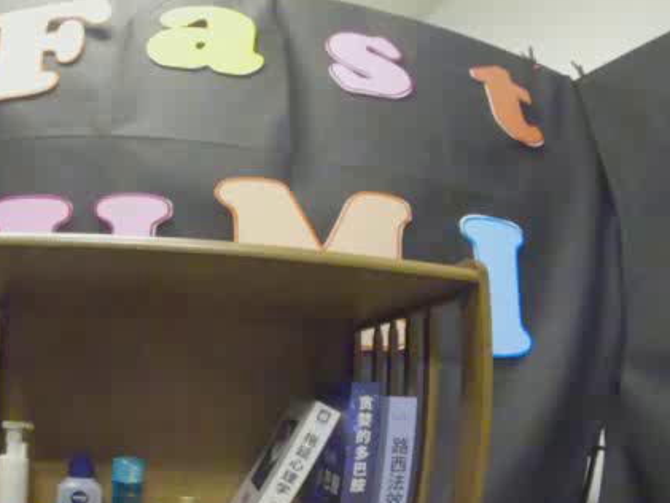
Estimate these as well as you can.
Prompt: Let me know the depth of the white pump bottle at (15, 468).
(A) 0.30 meters
(B) 0.84 meters
(C) 0.51 meters
(D) 1.41 meters
Response: (C)

Prompt: Does the small white bottle at (80, 494) appear deeper in the image than point (554, 166)?
(A) Yes
(B) No
Response: (B)

Prompt: Point (451, 185) vs point (59, 358): is the first one nearer the camera?
(A) Yes
(B) No
Response: (B)

Prompt: depth of point (132, 132)
(A) 0.45 meters
(B) 1.89 meters
(C) 0.92 meters
Response: (C)

Prompt: Guess how far point (38, 188) is from the lens.
(A) 1.35 meters
(B) 0.82 meters
(C) 0.50 meters
Response: (B)

Prompt: At what distance from the camera does point (43, 172) appear?
(A) 0.41 meters
(B) 1.20 meters
(C) 0.84 meters
(D) 0.58 meters
Response: (C)

Prompt: How far is point (374, 500) from me, looking through this camera?
(A) 0.28 meters
(B) 0.51 meters
Response: (B)

Prompt: How far do you reckon point (38, 188) is from the white pump bottle at (15, 468)?
(A) 0.38 meters
(B) 0.85 meters
(C) 0.57 meters
Response: (C)

